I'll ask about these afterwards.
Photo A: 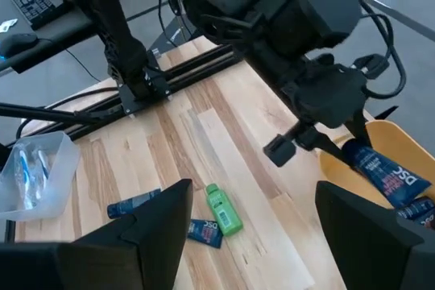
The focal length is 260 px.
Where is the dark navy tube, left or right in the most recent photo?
right
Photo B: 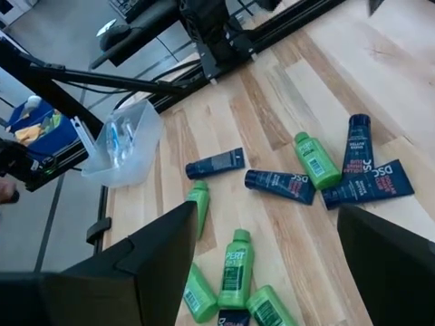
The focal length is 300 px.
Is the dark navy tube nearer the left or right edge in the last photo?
right
